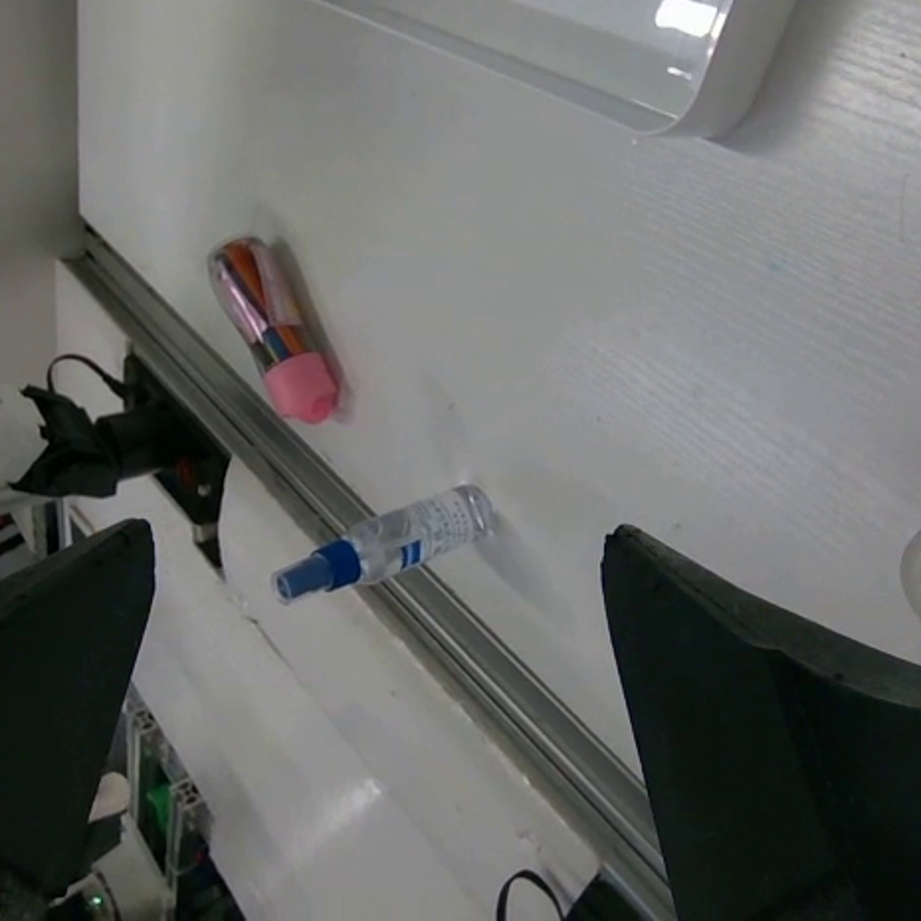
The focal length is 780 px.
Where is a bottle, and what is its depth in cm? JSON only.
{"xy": [395, 543], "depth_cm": 39.5}
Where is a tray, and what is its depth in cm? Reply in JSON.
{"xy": [662, 50], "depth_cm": 29.9}
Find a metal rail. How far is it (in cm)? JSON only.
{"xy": [597, 793], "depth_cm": 42.7}
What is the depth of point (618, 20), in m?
0.31
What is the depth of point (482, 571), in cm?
45.2
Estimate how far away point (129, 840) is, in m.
1.10
